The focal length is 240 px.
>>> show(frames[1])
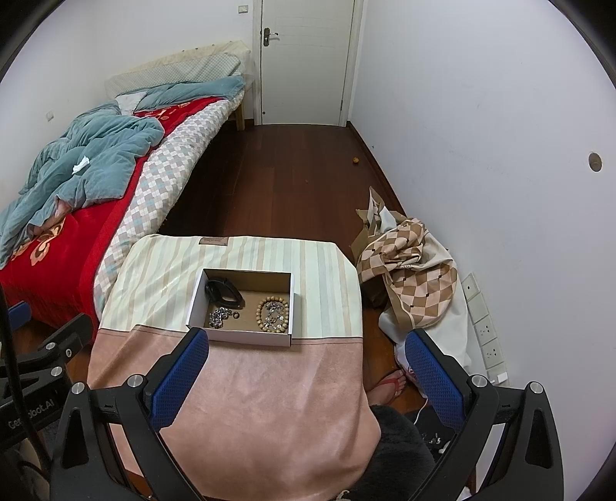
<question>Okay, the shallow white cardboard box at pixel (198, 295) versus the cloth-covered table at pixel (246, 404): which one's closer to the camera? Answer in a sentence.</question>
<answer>Of the shallow white cardboard box at pixel (198, 295) and the cloth-covered table at pixel (246, 404), the camera is closer to the cloth-covered table.</answer>
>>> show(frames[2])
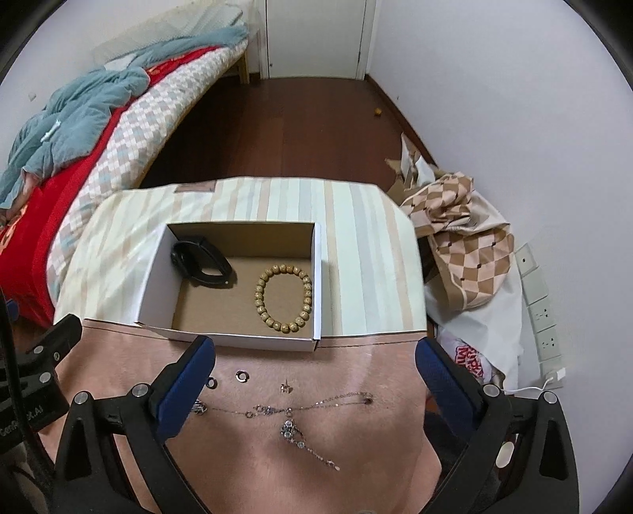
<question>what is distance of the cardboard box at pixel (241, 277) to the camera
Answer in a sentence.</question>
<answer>From where the picture was taken, the cardboard box at pixel (241, 277) is about 29.2 cm away.</answer>
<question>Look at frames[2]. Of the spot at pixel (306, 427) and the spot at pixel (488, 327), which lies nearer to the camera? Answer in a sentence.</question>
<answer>Between the spot at pixel (306, 427) and the spot at pixel (488, 327), the lens is nearest to the spot at pixel (306, 427).</answer>
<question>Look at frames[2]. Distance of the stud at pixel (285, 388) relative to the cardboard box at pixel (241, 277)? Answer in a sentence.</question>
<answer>Between the cardboard box at pixel (241, 277) and the stud at pixel (285, 388), the distance is 14.2 cm.</answer>
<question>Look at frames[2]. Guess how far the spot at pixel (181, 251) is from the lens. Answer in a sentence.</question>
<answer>From where the picture was taken, the spot at pixel (181, 251) is about 26.0 cm away.</answer>
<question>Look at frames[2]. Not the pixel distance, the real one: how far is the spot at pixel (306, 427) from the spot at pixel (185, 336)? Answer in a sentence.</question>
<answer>The spot at pixel (306, 427) and the spot at pixel (185, 336) are 15.5 cm apart.</answer>
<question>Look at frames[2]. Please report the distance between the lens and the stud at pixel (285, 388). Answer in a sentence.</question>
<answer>The camera's distance to the stud at pixel (285, 388) comes out to 23.5 cm.</answer>
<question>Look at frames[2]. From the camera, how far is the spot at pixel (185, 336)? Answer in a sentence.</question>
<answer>The spot at pixel (185, 336) sits 20.8 cm from the camera.</answer>
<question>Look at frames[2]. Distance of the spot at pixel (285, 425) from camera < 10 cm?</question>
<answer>Nope</answer>
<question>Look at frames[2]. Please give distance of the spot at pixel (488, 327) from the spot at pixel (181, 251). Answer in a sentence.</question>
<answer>From the spot at pixel (488, 327) to the spot at pixel (181, 251) it is 70.7 cm.</answer>
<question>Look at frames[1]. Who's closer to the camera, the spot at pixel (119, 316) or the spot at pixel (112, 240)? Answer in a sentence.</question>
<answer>The spot at pixel (119, 316) and the spot at pixel (112, 240) differ in depth, and the closer of them is the spot at pixel (119, 316).</answer>
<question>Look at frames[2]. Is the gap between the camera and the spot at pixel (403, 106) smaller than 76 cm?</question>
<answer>Nope</answer>
